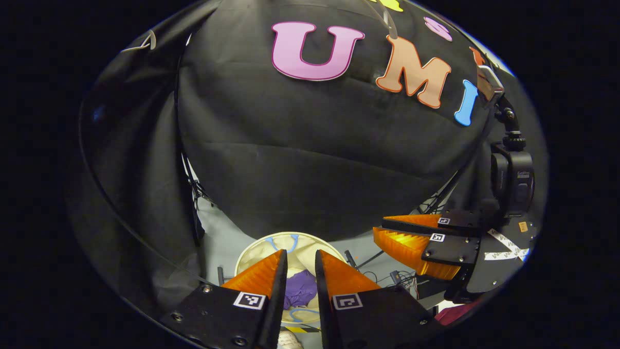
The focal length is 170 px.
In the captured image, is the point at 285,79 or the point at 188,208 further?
the point at 188,208

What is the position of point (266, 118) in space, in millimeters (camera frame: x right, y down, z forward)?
(-141, -210, 502)

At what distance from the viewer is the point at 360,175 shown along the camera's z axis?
64.2 cm

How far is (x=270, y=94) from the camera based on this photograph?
453 millimetres

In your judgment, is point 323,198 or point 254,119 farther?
point 323,198

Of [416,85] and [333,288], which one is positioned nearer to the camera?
[333,288]

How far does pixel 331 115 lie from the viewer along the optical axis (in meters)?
0.50

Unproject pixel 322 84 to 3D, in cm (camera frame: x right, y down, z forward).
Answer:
(3.9, -31.4, 43.8)

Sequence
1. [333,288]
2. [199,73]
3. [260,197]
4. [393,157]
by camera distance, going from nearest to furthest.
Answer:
[333,288], [199,73], [393,157], [260,197]

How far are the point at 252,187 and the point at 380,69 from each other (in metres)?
0.71

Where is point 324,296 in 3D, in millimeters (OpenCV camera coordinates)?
(10, 84, 74)

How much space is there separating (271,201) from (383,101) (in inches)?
25.43

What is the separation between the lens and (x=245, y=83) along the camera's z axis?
0.42m

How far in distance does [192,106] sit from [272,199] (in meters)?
0.56

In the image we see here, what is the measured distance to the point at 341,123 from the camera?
52.0cm

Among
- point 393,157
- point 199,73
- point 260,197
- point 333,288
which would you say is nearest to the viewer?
point 333,288

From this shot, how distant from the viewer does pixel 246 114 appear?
48.8 cm

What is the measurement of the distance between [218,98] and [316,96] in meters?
0.33

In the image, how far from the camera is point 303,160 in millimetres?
597

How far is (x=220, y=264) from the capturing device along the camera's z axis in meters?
0.78

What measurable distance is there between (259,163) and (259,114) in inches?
8.35

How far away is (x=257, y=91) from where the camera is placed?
444 millimetres

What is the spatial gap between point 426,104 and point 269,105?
1.859 feet
